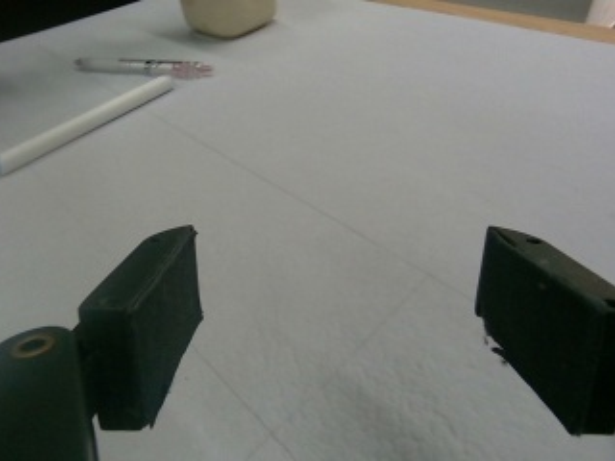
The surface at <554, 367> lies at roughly 8 centimeters from the camera.
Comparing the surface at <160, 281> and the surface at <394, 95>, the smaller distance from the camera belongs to the surface at <160, 281>.
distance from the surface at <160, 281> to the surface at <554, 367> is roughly 7 centimeters
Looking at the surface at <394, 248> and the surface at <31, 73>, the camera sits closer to the surface at <394, 248>.
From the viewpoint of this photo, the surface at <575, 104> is 27 centimeters away.
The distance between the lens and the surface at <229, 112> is 30 centimeters.
